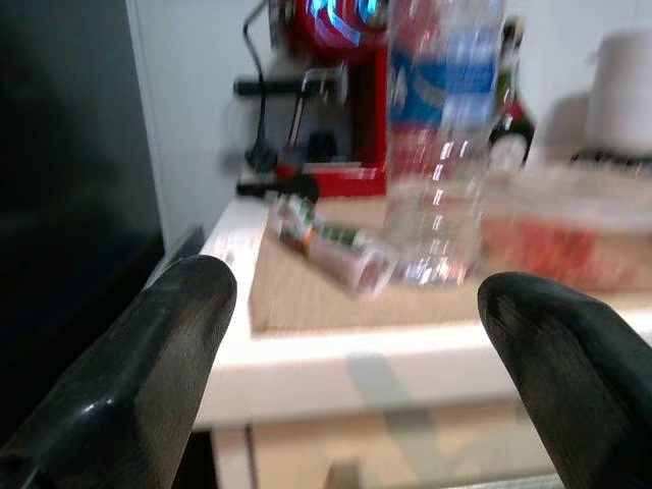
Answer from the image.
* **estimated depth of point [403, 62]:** 22.3 cm.
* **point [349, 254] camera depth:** 26.4 cm.
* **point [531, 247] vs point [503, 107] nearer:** Point [531, 247].
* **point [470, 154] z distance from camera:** 22.5 cm.
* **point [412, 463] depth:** 22.9 cm.
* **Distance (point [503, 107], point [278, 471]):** 61.8 cm.
